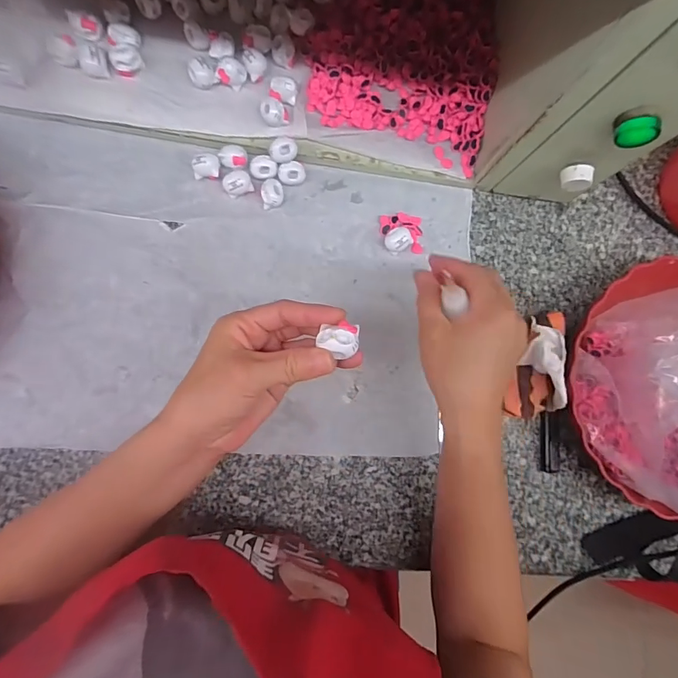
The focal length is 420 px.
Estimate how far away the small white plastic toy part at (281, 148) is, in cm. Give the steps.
Edge pixels: (268, 150), (297, 150)
Real size ≈ 2.7 cm
Size in the image = 297 - 268 = 29 px
Depth = focal length * real size / size in the image = 420 * 2.7 / 29 = 39.1 cm
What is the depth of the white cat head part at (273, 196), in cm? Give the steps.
Edge pixels: (272, 178), (272, 208)
Real size ≈ 2.9 cm
Size in the image = 208 - 178 = 30 px
Depth = focal length * real size / size in the image = 420 * 2.9 / 30 = 40.6 cm
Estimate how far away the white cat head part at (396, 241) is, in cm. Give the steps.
Edge pixels: (384, 245), (411, 234)
Real size ≈ 2.8 cm
Size in the image = sqrt((411 - 384)^2 + (245 - 234)^2) = 29 px
Depth = focal length * real size / size in the image = 420 * 2.8 / 29 = 40.6 cm
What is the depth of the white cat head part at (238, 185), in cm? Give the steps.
Edge pixels: (223, 188), (251, 178)
Real size ≈ 2.8 cm
Size in the image = sqrt((251 - 223)^2 + (188 - 178)^2) = 30 px
Depth = focal length * real size / size in the image = 420 * 2.8 / 30 = 39.2 cm
